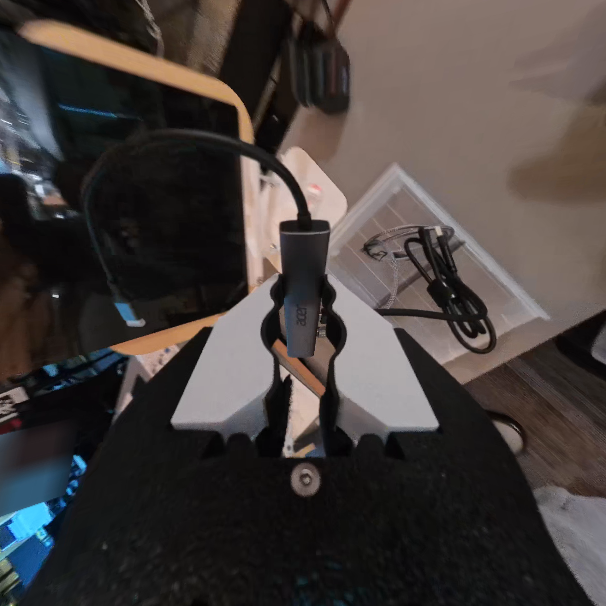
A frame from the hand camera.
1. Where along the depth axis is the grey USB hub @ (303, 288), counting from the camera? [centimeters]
About 13.1 centimeters.
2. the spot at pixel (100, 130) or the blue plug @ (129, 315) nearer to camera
The spot at pixel (100, 130).
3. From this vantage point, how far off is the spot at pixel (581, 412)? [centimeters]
About 101.4 centimeters.
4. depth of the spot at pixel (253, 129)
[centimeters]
About 54.0 centimeters.
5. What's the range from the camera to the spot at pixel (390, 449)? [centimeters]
About 6.3 centimeters.
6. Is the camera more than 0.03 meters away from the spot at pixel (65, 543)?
Yes.
